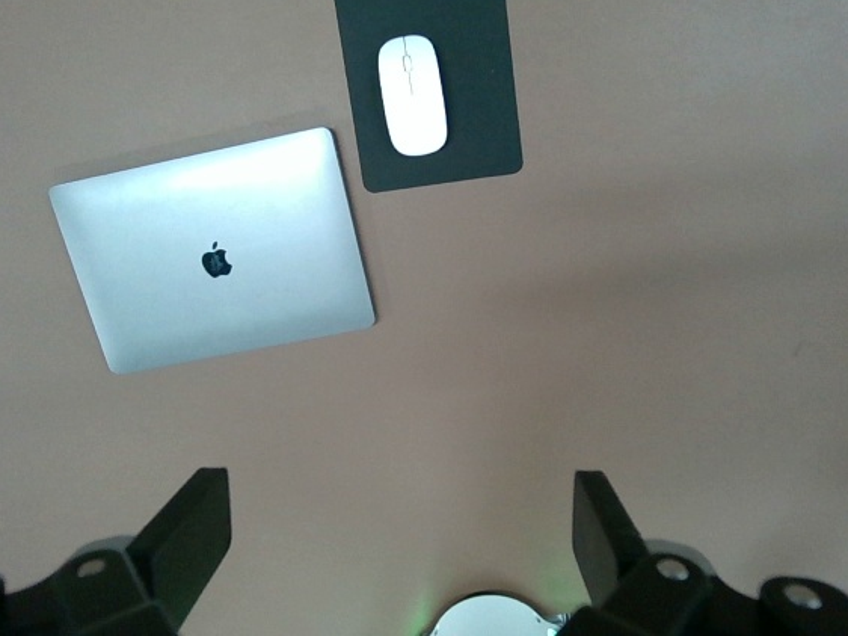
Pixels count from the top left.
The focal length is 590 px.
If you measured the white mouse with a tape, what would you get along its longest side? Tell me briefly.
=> around 114 mm
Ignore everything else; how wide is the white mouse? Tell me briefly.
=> About 60 mm, judging by the image.
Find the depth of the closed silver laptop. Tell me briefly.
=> I'd estimate 617 mm.
